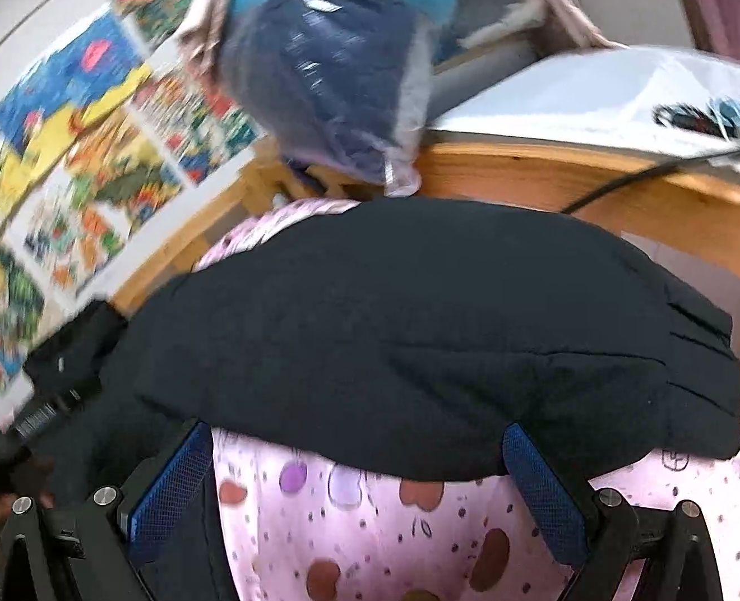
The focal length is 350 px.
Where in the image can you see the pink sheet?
[380,562]

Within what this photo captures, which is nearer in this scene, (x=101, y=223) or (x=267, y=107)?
(x=267, y=107)

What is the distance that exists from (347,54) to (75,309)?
3.566 feet

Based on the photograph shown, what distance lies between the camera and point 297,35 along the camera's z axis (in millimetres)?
238

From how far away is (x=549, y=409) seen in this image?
0.309ft

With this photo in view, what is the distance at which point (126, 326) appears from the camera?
0.426 metres

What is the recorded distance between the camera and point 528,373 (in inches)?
3.90

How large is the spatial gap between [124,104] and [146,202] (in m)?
0.327

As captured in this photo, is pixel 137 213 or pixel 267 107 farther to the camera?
pixel 137 213

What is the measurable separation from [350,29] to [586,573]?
0.335 meters

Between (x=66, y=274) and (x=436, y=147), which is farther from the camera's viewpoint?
(x=66, y=274)

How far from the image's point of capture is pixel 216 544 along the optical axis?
128 mm

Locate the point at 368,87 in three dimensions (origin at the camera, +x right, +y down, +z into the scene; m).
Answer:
(0.000, -0.175, 0.244)

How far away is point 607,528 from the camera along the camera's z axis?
0.049m

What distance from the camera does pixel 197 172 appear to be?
891mm

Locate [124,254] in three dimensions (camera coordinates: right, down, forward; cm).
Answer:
(-73.4, -15.1, 84.6)

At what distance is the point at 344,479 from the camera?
127 mm

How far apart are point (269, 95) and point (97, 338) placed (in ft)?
1.343
